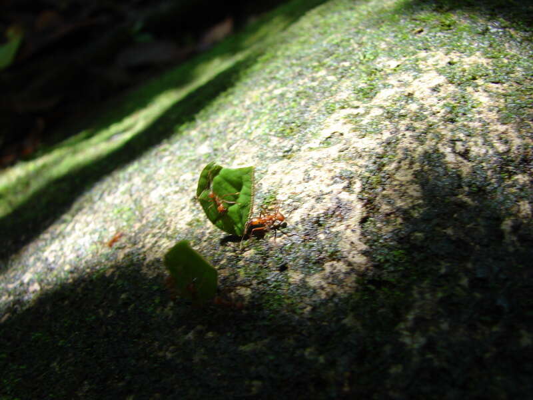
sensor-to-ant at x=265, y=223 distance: 11 cm
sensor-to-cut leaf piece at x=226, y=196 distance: 11 cm
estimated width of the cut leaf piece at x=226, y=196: 1 cm
